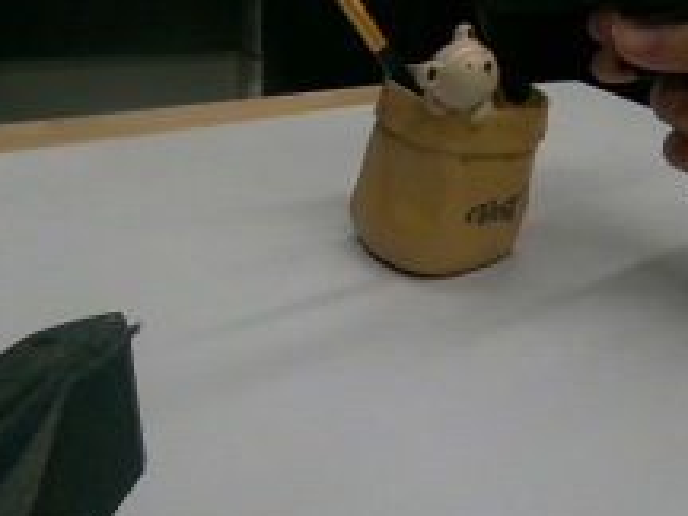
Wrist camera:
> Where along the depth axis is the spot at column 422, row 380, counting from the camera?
about 249 millimeters
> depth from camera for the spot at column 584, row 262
about 344 millimeters
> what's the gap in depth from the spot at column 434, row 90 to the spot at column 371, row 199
about 45 millimeters
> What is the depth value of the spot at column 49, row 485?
about 70 millimeters
